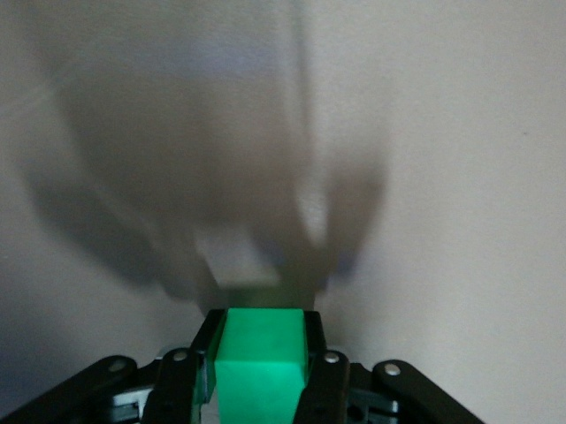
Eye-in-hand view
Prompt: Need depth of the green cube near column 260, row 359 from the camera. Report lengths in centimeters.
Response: around 12.5 centimeters

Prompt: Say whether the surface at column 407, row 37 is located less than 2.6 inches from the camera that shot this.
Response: no

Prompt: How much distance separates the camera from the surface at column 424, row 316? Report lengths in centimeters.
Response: around 16.9 centimeters

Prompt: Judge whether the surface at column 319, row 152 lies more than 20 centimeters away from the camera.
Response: no

